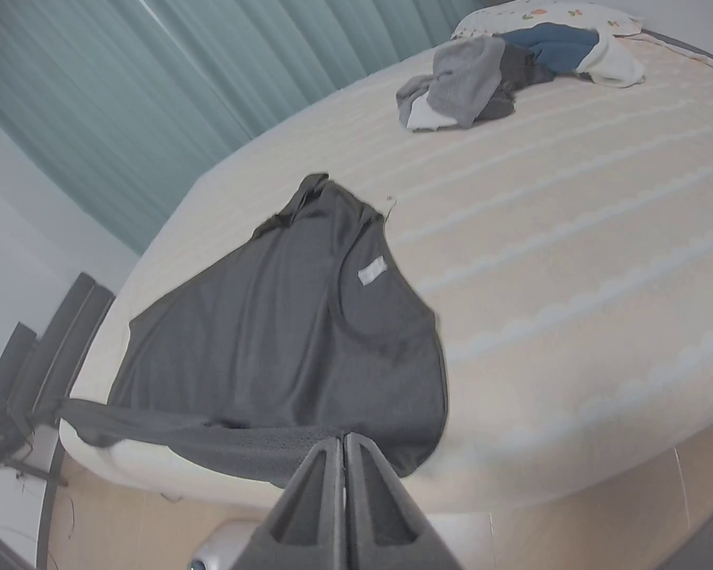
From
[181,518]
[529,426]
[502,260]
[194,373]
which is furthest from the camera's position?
[181,518]

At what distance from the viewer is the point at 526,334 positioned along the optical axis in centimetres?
18.6

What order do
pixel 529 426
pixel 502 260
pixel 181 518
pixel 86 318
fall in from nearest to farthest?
pixel 529 426, pixel 502 260, pixel 181 518, pixel 86 318

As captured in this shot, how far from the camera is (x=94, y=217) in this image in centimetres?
175.7

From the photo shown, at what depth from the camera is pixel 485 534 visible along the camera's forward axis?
35.9 cm

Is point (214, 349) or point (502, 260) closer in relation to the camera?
point (502, 260)

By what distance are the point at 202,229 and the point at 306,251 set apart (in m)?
0.493

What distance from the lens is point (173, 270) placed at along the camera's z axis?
1.993ft

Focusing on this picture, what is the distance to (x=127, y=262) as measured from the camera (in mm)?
2052

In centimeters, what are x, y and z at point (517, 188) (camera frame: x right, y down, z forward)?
(18.2, -11.0, 27.8)

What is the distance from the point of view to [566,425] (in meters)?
0.140

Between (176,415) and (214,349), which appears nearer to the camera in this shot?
(176,415)

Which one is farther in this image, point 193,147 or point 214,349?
point 193,147

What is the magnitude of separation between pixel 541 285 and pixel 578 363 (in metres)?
0.070

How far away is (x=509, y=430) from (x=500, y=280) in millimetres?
124

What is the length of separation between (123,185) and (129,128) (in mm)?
507

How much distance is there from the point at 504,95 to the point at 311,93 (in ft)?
4.407

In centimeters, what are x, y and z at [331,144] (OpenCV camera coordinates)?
(-5.6, -33.7, 61.7)

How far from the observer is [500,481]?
0.147 meters

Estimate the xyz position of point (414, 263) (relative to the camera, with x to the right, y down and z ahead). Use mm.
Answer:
(60, -23, 280)

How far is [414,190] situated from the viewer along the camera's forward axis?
1.167ft

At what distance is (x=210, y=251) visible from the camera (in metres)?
0.552

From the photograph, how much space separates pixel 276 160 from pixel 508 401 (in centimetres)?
81.9
